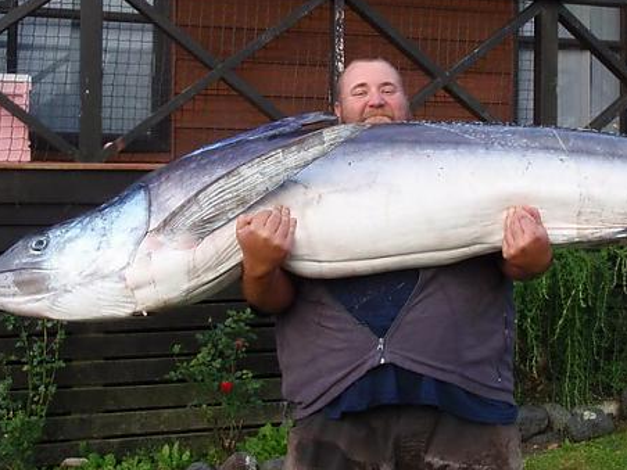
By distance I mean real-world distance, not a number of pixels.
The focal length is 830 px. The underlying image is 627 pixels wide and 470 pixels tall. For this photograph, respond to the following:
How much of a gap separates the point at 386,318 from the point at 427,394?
7.5 inches

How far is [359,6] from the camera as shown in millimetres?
4764

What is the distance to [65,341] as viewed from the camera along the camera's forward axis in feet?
14.2

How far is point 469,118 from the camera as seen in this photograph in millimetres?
6564

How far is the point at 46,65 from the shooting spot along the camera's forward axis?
6.07 metres

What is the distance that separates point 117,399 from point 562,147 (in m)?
3.11

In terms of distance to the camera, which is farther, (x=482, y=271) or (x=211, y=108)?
(x=211, y=108)

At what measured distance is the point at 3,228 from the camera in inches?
169

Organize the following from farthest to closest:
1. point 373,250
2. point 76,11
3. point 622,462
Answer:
point 76,11
point 622,462
point 373,250

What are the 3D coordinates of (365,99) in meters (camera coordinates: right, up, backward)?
(0.13, 0.35, -2.12)

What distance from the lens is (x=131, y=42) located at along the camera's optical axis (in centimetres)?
621

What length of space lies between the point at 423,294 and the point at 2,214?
298 cm

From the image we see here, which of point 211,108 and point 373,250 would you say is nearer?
point 373,250

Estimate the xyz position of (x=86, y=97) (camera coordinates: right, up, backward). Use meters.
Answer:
(-1.17, 0.72, -4.45)

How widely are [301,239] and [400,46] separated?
3.22 meters

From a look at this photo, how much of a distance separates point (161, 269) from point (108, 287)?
12cm

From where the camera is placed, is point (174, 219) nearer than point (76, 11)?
Yes

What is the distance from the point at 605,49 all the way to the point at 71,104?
144 inches

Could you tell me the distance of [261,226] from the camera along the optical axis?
1787 millimetres

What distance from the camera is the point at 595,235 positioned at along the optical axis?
1869 mm

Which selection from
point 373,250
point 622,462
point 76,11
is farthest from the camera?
point 76,11

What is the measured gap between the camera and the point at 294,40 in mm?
6702

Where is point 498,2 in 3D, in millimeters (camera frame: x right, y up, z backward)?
(1592, 2010, -6929)
